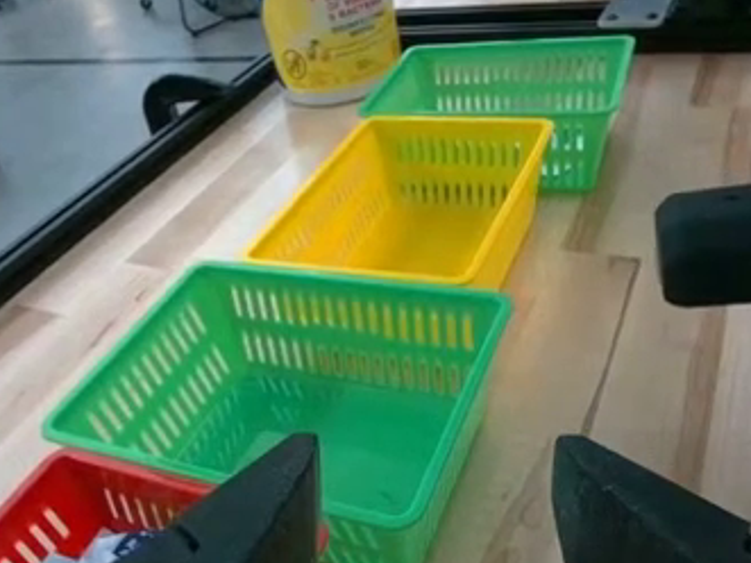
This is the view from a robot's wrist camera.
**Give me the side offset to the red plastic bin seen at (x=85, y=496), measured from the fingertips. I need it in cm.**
left: 11.3

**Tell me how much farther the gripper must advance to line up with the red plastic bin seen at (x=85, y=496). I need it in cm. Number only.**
13.0

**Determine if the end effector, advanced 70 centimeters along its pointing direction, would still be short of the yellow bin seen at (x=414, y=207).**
nope

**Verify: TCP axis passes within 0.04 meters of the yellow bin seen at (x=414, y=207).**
yep

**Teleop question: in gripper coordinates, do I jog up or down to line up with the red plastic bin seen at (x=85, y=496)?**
down

